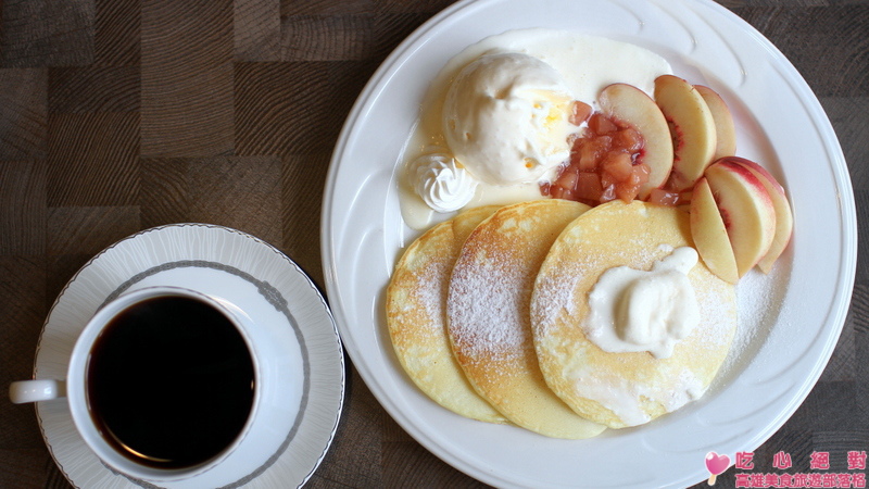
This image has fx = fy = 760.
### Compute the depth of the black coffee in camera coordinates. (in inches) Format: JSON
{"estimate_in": 12.7}

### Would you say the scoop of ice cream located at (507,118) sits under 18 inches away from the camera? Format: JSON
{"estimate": true}

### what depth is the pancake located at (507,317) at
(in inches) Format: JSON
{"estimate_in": 15.1}

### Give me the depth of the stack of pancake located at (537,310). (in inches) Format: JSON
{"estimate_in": 14.6}

